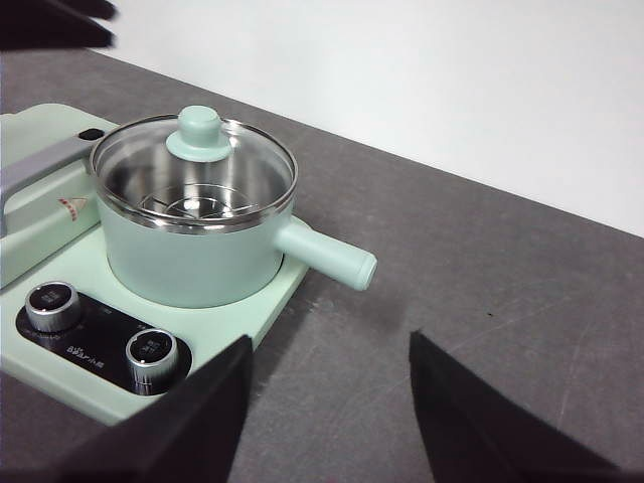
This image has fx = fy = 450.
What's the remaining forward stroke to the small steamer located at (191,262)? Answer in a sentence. Ignoring sideways offset, the small steamer located at (191,262) is ahead of the fingertips along the gripper's axis by 203 mm.
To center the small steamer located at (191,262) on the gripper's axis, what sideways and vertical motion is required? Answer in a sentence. In the gripper frame, pointing the fingers straight at the small steamer located at (191,262) calls for a shift of 103 mm to the left and 64 mm down.
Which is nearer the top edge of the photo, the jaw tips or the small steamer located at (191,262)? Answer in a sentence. The small steamer located at (191,262) is nearer the top of the photo than the jaw tips.
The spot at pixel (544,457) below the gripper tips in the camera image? Yes.
